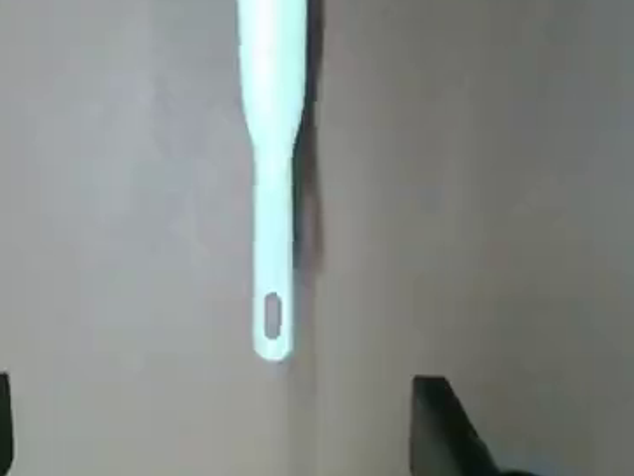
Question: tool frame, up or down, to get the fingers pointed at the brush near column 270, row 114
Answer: up

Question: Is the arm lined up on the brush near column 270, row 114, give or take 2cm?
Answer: no

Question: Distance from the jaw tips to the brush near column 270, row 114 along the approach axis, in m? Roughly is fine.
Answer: 0.26

